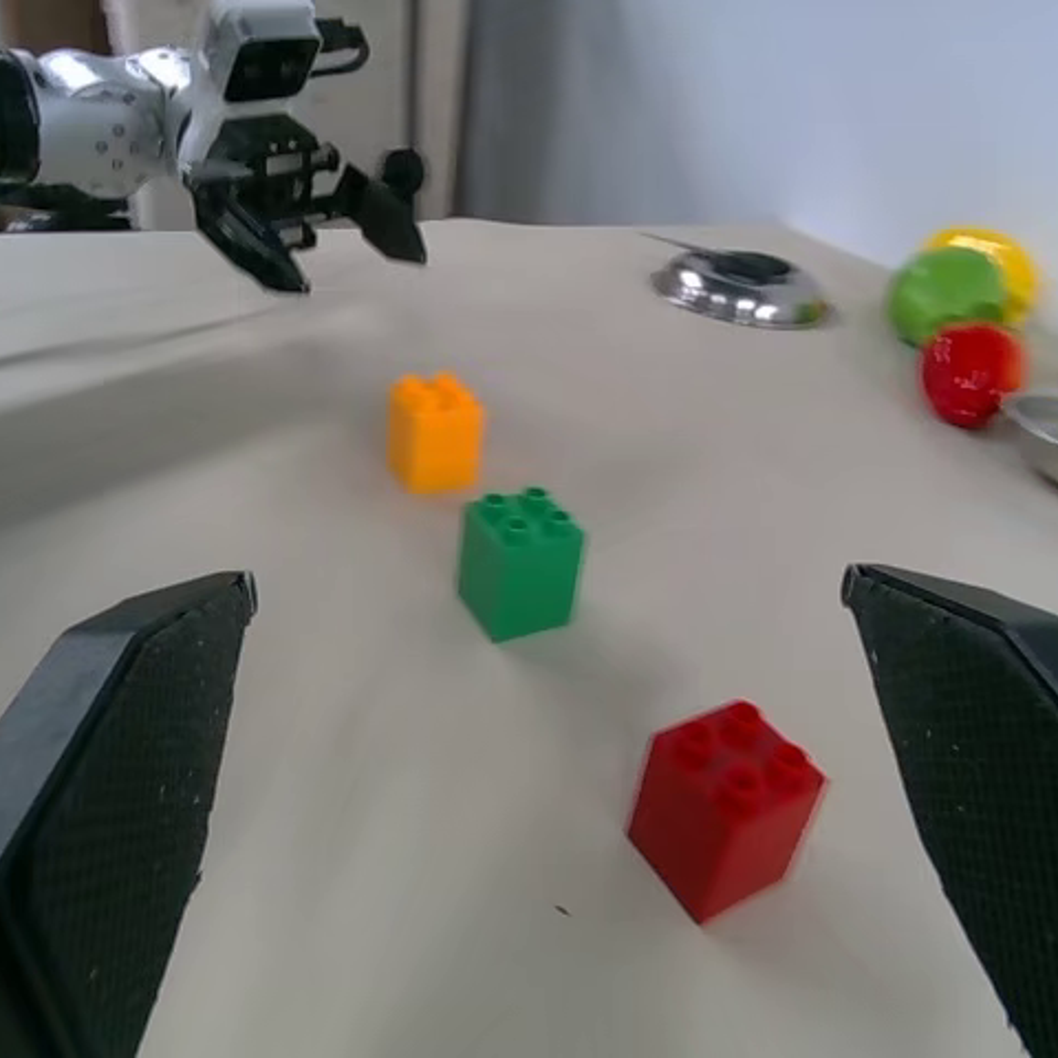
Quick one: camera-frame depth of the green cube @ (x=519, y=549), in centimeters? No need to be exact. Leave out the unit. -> 28
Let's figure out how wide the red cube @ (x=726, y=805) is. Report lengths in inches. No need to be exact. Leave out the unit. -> 2
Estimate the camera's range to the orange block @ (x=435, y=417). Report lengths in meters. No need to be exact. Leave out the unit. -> 0.36
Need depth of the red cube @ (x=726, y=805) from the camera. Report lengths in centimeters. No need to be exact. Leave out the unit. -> 20
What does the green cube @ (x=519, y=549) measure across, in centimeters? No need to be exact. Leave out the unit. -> 4
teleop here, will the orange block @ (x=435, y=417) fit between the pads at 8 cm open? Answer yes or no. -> yes
